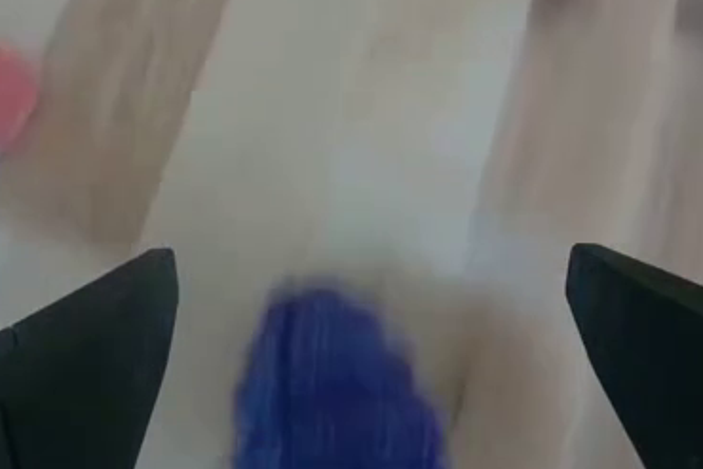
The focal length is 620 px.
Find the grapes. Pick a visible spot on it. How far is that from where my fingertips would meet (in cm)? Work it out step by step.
Where the fingertips would meet: at (375, 268), depth ≈ 10.9 cm
Grapes: at (335, 386), depth ≈ 16.0 cm
Forward = object depth − fingertip depth = 16.0 − 10.9 = 5.1 cm
Right of the fingertips ≈ -0.5 cm
Down from the fingertips ≈ 3.9 cm
Straight-line distance = √(forward² + right² + down²) = √(5.1² + (-0.5)² + 3.9²) = 6.4 cm
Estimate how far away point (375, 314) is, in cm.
16.9
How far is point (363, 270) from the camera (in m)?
0.171
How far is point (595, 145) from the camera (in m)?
0.180
